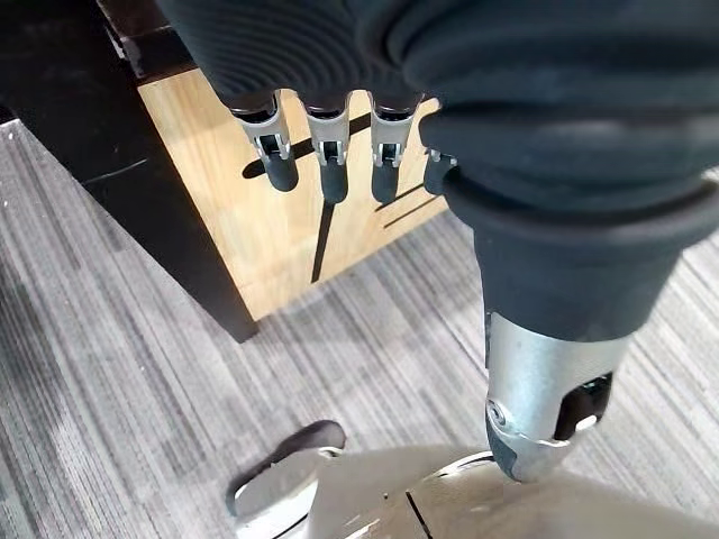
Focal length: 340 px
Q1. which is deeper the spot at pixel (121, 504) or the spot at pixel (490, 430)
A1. spot at pixel (121, 504)

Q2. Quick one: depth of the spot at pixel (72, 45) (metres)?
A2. 0.099

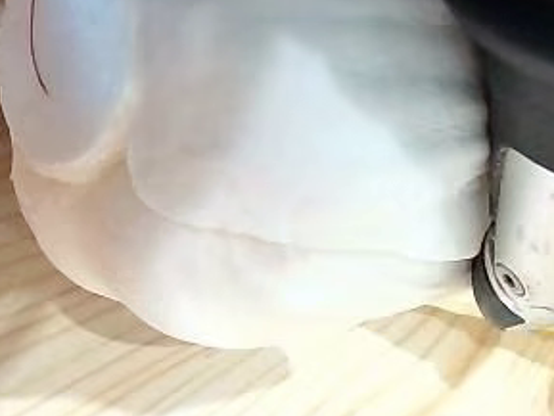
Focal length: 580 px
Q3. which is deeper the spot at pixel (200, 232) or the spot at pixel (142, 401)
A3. spot at pixel (142, 401)

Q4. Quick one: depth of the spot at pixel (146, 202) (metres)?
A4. 0.082

